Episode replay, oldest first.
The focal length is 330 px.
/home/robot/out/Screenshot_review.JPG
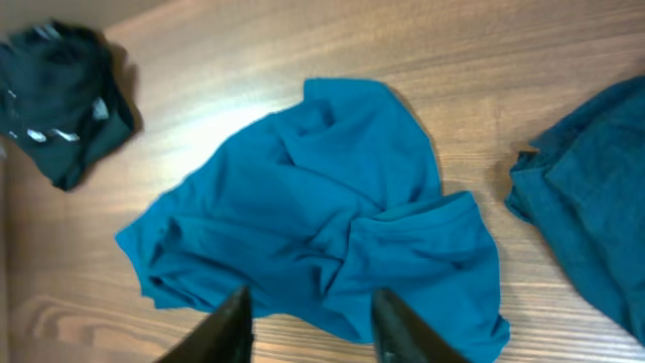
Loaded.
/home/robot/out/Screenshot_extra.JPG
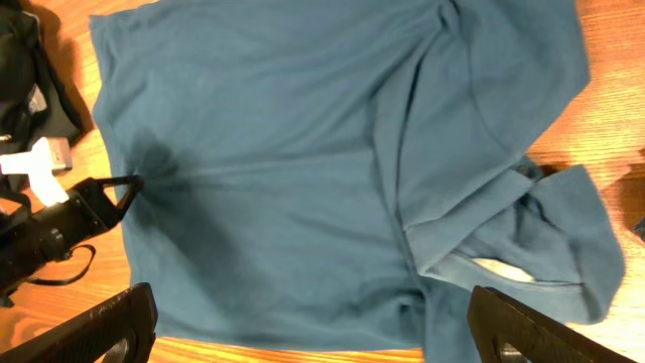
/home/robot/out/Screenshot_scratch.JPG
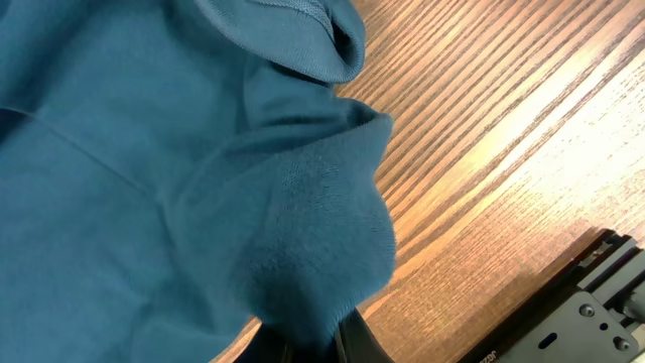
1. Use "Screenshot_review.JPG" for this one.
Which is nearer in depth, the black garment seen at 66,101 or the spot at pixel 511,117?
spot at pixel 511,117
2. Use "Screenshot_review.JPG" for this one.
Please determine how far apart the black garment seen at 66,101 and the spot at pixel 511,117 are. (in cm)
70.1
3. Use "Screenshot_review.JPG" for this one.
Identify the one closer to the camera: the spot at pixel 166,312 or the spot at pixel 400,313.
spot at pixel 400,313
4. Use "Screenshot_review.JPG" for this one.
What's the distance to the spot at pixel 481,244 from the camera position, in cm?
37.3
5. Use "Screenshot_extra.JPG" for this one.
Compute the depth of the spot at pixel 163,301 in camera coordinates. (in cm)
50.2
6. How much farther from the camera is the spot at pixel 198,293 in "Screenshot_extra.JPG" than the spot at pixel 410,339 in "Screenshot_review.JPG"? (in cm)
41.3
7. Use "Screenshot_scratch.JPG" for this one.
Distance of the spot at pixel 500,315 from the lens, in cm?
26.2
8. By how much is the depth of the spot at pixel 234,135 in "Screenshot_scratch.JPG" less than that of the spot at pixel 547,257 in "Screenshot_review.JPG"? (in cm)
12.9
